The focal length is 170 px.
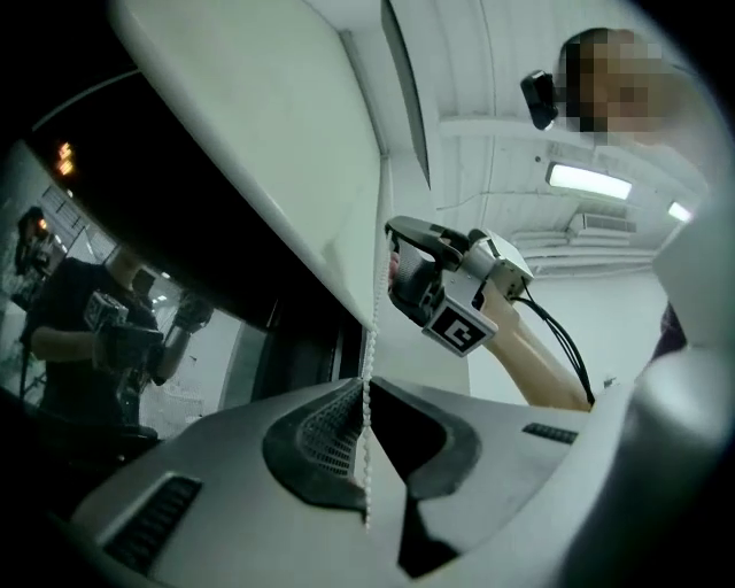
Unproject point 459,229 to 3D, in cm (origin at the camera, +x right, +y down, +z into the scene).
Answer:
(108.9, -74.6, 186.4)

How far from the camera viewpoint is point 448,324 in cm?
14.5

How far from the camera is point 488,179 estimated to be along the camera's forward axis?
1290 millimetres

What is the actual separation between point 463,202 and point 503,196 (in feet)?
1.474

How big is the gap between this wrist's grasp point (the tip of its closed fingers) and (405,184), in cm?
84.8

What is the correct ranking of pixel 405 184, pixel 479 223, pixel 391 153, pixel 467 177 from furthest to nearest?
pixel 479 223, pixel 467 177, pixel 391 153, pixel 405 184

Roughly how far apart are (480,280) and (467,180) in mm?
1792

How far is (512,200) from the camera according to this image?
140.6 cm

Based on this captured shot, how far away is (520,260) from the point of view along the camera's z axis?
0.171 meters

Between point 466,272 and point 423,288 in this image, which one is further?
point 423,288

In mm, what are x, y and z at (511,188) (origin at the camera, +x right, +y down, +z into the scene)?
(1446, -1040, 1302)

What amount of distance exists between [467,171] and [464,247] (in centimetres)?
171.6

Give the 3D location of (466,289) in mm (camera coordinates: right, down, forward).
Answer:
(85, -1, 139)

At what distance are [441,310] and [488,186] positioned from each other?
6.405 ft

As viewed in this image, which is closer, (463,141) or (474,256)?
(474,256)

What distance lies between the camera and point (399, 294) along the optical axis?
7.43 inches

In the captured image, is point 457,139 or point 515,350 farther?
point 457,139

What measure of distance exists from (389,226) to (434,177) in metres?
1.381

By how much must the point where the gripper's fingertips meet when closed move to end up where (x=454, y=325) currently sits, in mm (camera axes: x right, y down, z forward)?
(67, -24, 32)

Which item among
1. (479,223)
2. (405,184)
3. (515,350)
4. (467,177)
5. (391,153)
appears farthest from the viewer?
(479,223)

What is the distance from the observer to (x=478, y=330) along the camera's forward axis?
0.420ft

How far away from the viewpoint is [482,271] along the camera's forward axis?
0.480 feet

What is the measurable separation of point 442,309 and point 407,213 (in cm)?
57.4

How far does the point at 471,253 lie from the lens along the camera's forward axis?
14.9 cm

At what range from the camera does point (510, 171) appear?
115.8 centimetres
